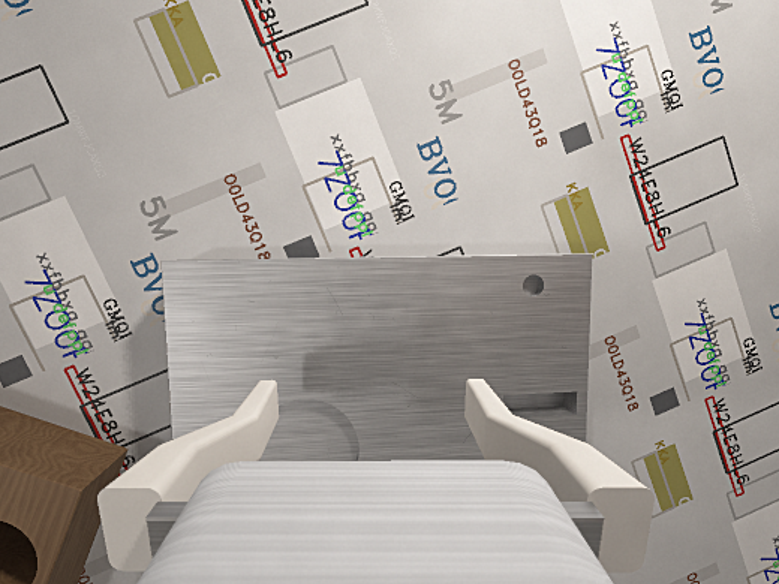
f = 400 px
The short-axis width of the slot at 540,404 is 1.2 cm.
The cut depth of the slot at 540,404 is 1.1 cm.
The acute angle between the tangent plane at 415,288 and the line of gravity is 90 degrees.
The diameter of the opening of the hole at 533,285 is 1.1 cm.
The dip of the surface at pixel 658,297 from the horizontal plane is 0 degrees.
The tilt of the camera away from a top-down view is 9 degrees.
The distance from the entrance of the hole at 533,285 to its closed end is 0.6 cm.
